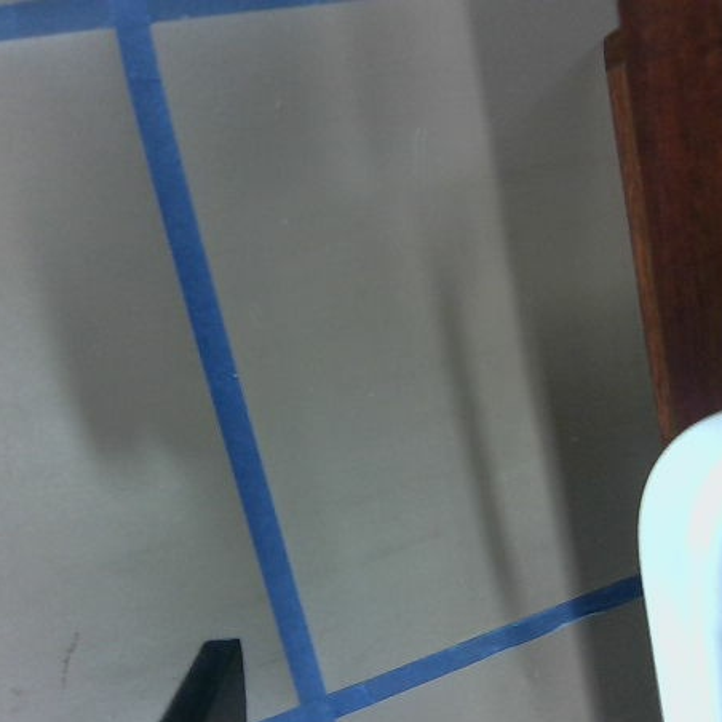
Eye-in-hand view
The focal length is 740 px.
Distance from the fingertips to the white handle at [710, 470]: 7 cm.
